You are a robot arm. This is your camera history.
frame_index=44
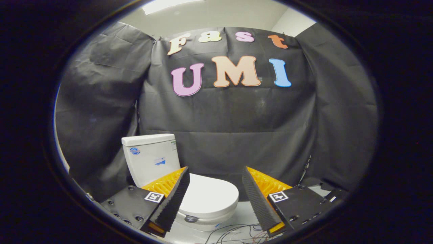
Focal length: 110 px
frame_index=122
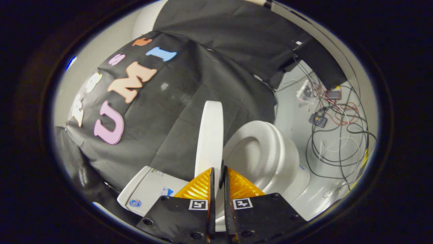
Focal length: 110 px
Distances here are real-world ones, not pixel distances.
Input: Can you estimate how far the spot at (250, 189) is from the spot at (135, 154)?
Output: It's about 0.709 m.
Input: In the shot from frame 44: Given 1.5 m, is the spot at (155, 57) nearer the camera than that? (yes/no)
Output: Yes
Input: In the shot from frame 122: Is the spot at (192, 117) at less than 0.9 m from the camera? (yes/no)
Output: Yes
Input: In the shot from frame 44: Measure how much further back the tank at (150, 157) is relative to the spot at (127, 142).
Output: The gap is 0.107 m.
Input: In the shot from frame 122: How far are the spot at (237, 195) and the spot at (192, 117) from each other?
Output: 0.613 m or so.
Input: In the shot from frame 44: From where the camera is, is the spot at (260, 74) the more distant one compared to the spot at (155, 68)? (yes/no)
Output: No
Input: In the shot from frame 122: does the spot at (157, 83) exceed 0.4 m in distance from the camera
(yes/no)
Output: Yes
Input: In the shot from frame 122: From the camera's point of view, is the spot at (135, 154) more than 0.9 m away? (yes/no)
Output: No
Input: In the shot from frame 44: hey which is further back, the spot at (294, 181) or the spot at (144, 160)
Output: The spot at (294, 181) is deeper.
